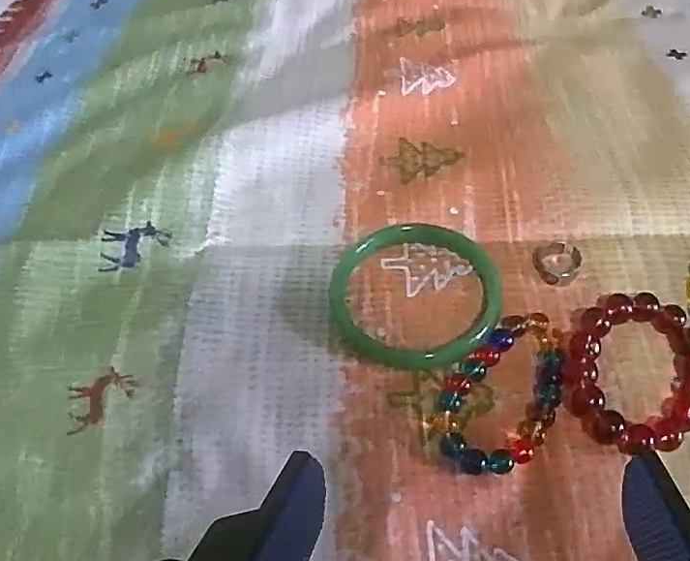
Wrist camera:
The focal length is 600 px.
Let me check the distance from pixel (89, 0) to the striped cloth at (74, 219).
(1) 28.8 cm
(2) 14.1 cm
(1) 28.8 cm
Which sits further from the lens, pixel (555, 28) or pixel (127, 181)?
(1) pixel (127, 181)
(2) pixel (555, 28)
(2) pixel (555, 28)
what depth is pixel (570, 489) at
(1) 19.5 cm
(2) 9.7 cm
(3) 4.8 cm
(1) 19.5 cm
What depth would a depth sensor at the camera report for the striped cloth at (74, 219)?
(1) 13.9 cm
(2) 29.2 cm
(2) 29.2 cm
If I drew a straight line from pixel (104, 328) to pixel (435, 28), how long would it be?
(1) 62.2 cm
(2) 13.0 cm
(3) 5.9 cm
(4) 28.4 cm
(4) 28.4 cm
What is the distance between pixel (570, 489) and pixel (7, 341), measured point to point?
(1) 5.5 cm
(2) 25.4 cm
(3) 2.5 cm
(4) 11.8 cm
(2) 25.4 cm
How far does the camera sit from pixel (104, 328)?
(1) 53.6 cm
(2) 25.0 cm
(2) 25.0 cm
Along the viewing direction, how far away is pixel (89, 0)?
(1) 111.4 cm
(2) 71.5 cm
(3) 45.9 cm
(3) 45.9 cm
